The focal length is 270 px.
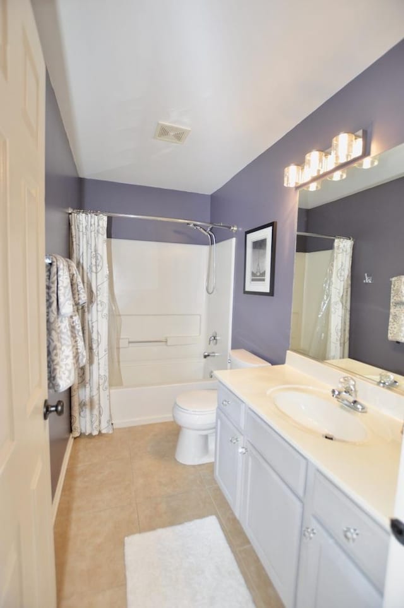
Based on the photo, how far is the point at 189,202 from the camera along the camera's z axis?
3139 millimetres

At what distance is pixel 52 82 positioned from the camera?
1384 millimetres

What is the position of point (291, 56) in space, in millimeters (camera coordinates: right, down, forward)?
(405, -1114, 1219)

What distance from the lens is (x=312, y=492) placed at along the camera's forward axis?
91cm

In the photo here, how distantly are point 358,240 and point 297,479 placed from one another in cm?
114

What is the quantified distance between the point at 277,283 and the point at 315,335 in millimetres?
472

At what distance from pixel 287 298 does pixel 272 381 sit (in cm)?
61

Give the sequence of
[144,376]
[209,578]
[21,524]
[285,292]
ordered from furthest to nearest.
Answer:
[144,376], [285,292], [209,578], [21,524]

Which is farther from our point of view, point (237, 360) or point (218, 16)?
point (237, 360)

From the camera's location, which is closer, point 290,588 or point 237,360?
point 290,588

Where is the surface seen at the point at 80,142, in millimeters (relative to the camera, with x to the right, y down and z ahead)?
(-893, -1187, 1988)

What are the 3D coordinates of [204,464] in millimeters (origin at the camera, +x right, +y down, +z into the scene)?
(21, 1207, 2037)

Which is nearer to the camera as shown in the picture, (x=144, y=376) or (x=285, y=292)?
(x=285, y=292)

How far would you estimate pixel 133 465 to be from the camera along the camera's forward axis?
6.61 ft

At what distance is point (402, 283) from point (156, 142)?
1.83 metres

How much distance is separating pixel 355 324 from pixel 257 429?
2.41ft

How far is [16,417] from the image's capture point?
660 millimetres

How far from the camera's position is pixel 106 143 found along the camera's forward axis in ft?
6.65

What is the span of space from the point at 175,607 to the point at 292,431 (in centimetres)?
93

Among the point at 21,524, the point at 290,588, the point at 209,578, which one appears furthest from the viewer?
the point at 209,578

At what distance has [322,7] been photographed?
3.28 ft

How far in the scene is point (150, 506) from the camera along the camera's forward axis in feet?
5.44

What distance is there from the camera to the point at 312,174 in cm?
158
